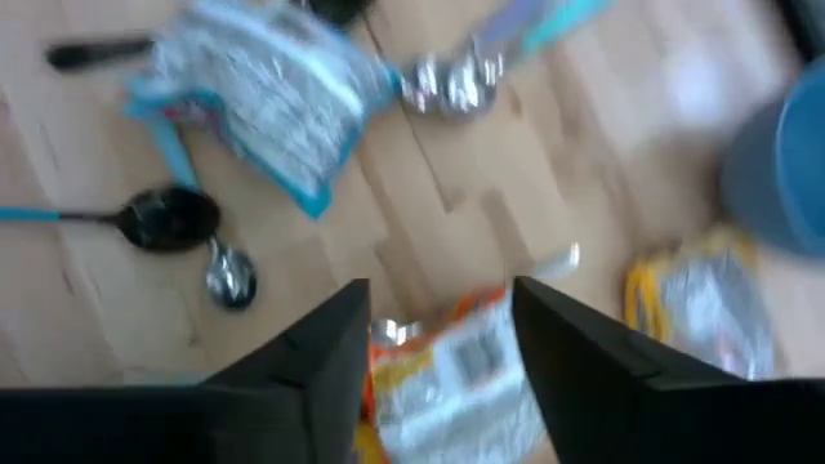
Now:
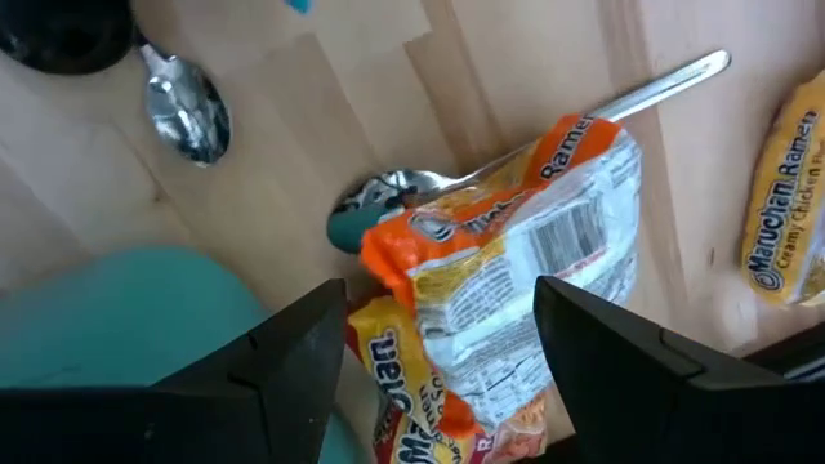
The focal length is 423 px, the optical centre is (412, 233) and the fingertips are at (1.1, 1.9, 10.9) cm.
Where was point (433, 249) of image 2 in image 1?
[385, 354]
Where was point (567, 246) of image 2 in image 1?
[478, 361]
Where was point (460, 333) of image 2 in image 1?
[406, 421]
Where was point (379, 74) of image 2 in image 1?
[356, 260]
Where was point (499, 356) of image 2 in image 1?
[437, 450]
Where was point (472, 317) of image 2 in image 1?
[413, 412]
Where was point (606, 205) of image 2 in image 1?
[502, 334]
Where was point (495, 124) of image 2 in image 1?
[430, 291]
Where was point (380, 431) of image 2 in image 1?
out of view
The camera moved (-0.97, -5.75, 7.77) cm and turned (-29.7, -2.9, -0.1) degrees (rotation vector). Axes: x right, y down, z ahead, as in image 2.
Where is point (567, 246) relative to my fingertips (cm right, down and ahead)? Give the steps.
Same point in image 1: (478, 361)
Lens distortion: small
Corrected for the turn = (478, 361) rotated by (29.7, 2.9, 0.1) degrees = (499, 137)
Parallax in y = 137 - 246 = -109 px
Pixels from centre = 137 - 233 = -96 px
Depth = (focal length * move down - pixels from centre * move ahead) / parallax = (423 * (-5.75) - (-96) * 7.77) / (-109) = (-2432.25 - (-745.92)) / (-109) = -1686.33 / (-109) = 15.5 cm
Right of the camera = (x - centre x) * depth / focal length = (567 - 412) * 15.5 / 423 = 5.7 cm
Down from the camera = (y - centre y) * depth / focal length = (246 - 233) * 15.5 / 423 = 0.5 cm
From the fingertips = (right, down, depth) - fingertips = (5.7, 0.5, 15.5) - (1.1, 1.9, 10.9) = (4.6, -1.4, 4.6) cm
Between the fingers? no
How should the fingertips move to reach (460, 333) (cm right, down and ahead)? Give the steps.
Same point in image 1: (406, 421)
Lens distortion: small
Corrected for the turn = (406, 421) rotated by (29.7, 2.9, 0.1) degrees = (427, 191)
Parallax in y = 191 - 333 = -142 px
Pixels from centre = 191 - 233 = -42 px
Depth = (focal length * move down - pixels from centre * move ahead) / parallax = (423 * (-5.75) - (-42) * 7.77) / (-142) = (-2432.25 - (-326.34)) / (-142) = -2105.91 / (-142) = 14.8 cm
Right of the camera = (x - centre x) * depth / focal length = (460 - 412) * 14.8 / 423 = 1.7 cm
Down from the camera = (y - centre y) * depth / focal length = (333 - 233) * 14.8 / 423 = 3.5 cm
From the fingertips = (right, down, depth) - fingertips = (1.7, 3.5, 14.8) - (1.1, 1.9, 10.9) = (0.6, 1.6, 3.9) cm
Between the fingers? no
